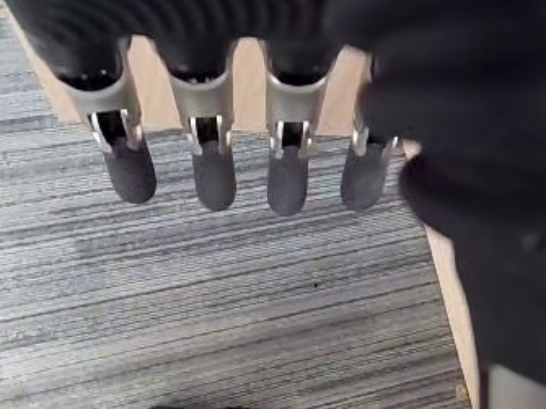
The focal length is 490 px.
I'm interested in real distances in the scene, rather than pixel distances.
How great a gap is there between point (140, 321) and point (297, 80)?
1.575 ft

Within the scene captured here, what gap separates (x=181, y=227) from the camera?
0.605 m

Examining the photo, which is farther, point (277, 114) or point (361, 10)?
point (277, 114)

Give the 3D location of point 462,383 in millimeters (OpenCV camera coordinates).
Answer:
(246, 231, 610)

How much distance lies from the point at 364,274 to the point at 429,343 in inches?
4.85

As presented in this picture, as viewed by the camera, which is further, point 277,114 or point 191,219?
point 191,219

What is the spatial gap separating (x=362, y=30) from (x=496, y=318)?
0.108 ft

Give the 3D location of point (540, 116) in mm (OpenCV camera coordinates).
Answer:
(22, -7, 42)

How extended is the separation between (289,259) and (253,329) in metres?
0.099

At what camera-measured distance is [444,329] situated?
0.627 metres

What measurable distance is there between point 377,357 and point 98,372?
33.7 centimetres

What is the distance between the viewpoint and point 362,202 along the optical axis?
0.175 m

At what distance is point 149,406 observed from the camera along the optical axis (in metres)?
0.535

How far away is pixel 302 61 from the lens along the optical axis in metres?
0.133

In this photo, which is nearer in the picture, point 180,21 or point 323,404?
point 180,21

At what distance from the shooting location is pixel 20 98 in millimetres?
615

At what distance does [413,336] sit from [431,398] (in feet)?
0.268

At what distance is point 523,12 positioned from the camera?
41 mm

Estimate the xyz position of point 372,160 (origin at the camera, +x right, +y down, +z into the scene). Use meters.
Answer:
(0.028, -0.012, 0.143)

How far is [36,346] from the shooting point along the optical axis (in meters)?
0.534

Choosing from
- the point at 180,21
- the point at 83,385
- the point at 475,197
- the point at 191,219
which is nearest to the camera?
the point at 475,197

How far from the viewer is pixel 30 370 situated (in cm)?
52.6

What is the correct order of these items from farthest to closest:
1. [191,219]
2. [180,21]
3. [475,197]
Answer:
[191,219]
[180,21]
[475,197]
